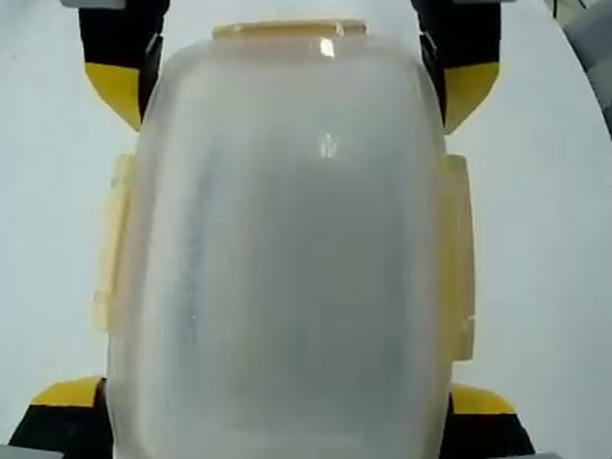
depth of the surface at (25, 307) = 16 cm
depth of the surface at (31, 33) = 25 cm
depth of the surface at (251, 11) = 21 cm
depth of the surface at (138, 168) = 11 cm
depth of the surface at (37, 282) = 17 cm
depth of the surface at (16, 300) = 17 cm
